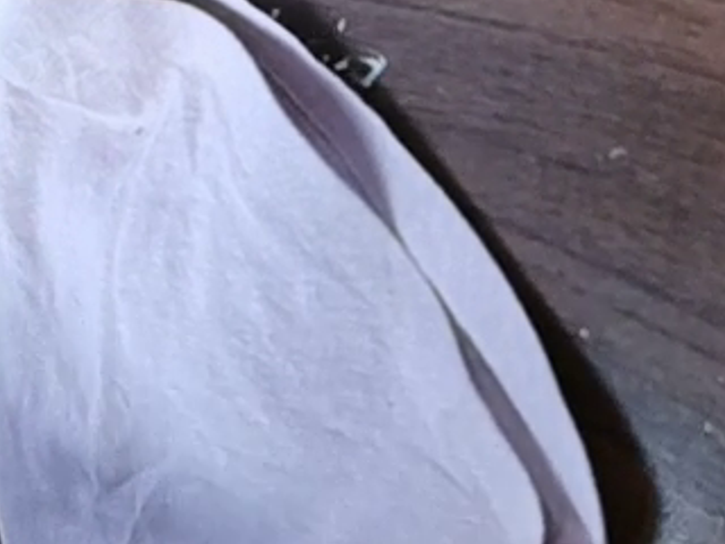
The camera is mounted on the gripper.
> Based on this photo, what's the distance between the point at (143, 14) and the mauve underwear at (211, 447)? Report lengths in centimeters.
I get 7.3 cm.
> How far does the camera sit from the mauve underwear at (211, 447)? Report lengths in centimeters.
Close to 12.1 cm.
> For the log: distance between the point at (171, 162) and the point at (259, 109)? Report lengths in centimeters.
approx 2.3 cm
